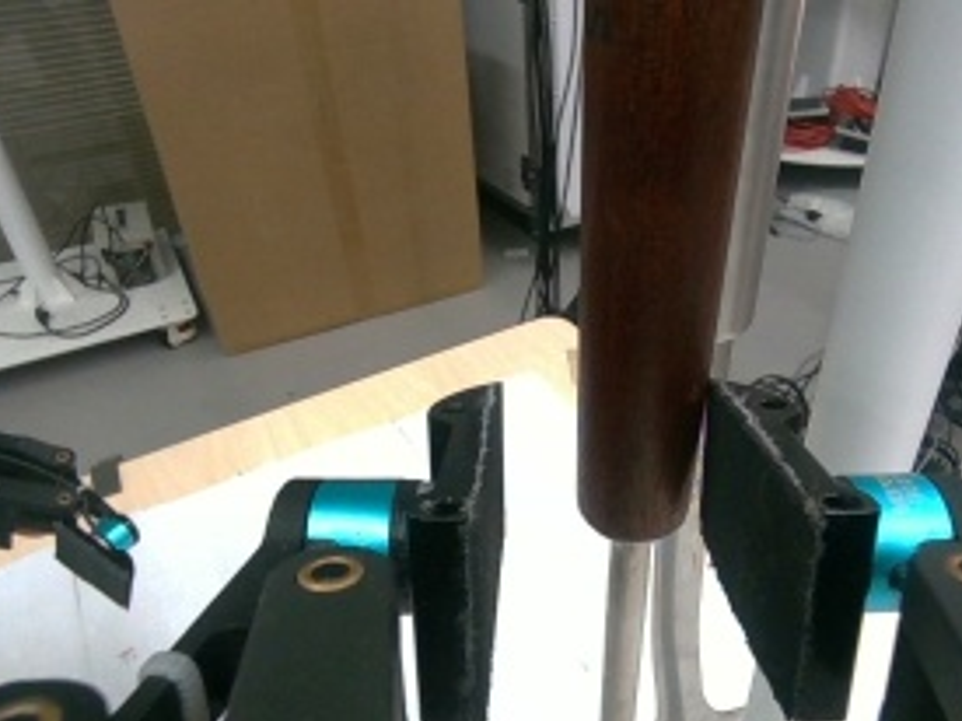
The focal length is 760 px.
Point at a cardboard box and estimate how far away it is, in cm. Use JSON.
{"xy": [302, 96], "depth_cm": 169.8}
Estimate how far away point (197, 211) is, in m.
1.731
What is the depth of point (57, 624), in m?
0.481
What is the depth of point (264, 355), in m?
1.925
